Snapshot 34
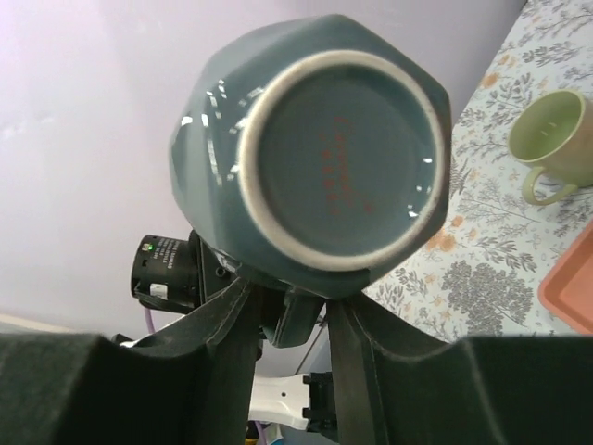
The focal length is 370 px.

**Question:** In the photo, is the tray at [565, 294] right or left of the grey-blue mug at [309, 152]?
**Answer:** right

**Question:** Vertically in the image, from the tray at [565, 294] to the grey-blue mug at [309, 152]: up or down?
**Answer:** up

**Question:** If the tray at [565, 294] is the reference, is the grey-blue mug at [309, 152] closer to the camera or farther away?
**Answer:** closer

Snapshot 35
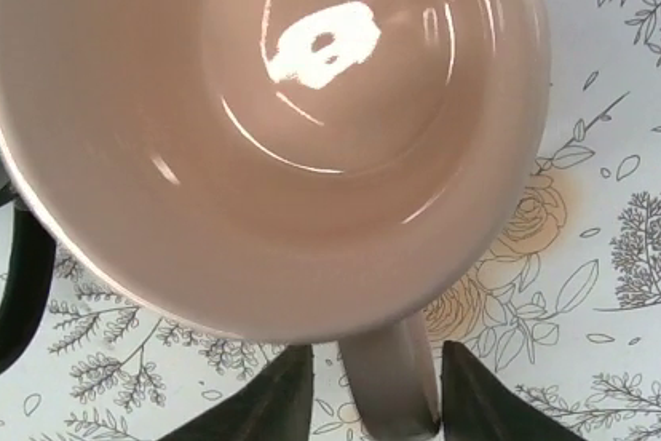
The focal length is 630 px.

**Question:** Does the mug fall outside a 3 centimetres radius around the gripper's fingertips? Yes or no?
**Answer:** yes

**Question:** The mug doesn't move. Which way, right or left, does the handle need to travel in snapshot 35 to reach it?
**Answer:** left

